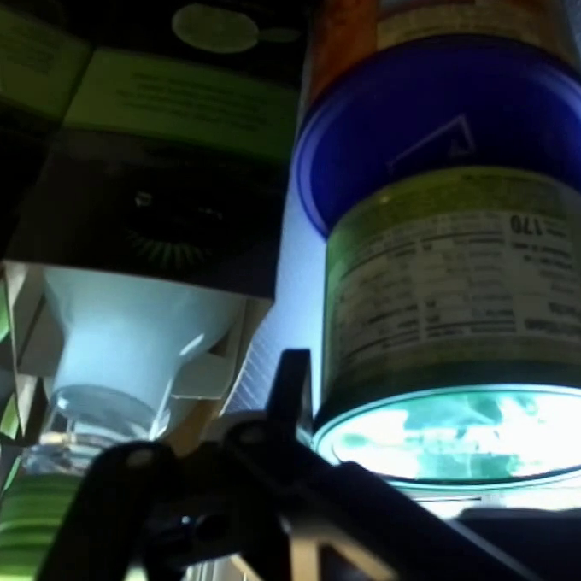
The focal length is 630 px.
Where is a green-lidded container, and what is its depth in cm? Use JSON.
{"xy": [470, 386], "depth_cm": 11.5}
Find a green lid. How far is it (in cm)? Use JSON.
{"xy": [38, 501], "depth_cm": 12.0}
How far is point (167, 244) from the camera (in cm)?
14.1
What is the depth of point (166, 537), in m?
0.108
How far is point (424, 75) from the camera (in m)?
0.138
